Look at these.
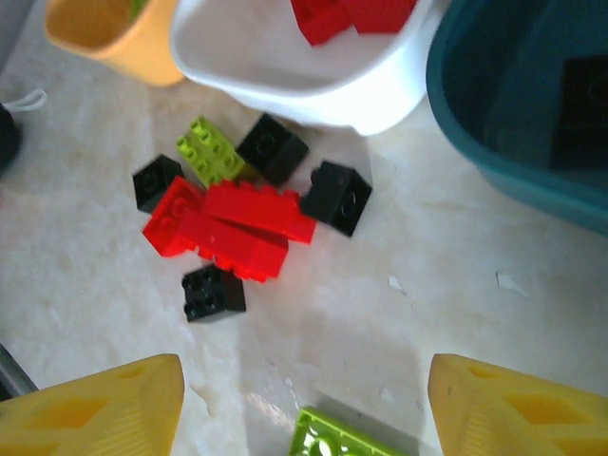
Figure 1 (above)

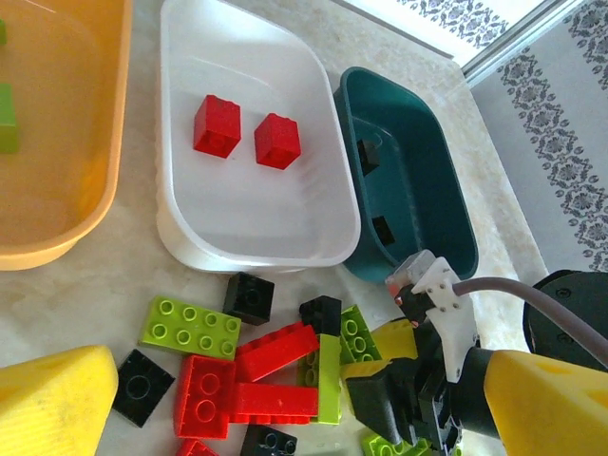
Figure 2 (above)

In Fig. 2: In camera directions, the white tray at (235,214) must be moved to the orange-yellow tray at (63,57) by 12.9 centimetres left, 12.2 centimetres up and 3.7 centimetres back.
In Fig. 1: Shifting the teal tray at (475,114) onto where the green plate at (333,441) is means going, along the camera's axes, 6.9 centimetres left, 15.8 centimetres down and 0.1 centimetres back.
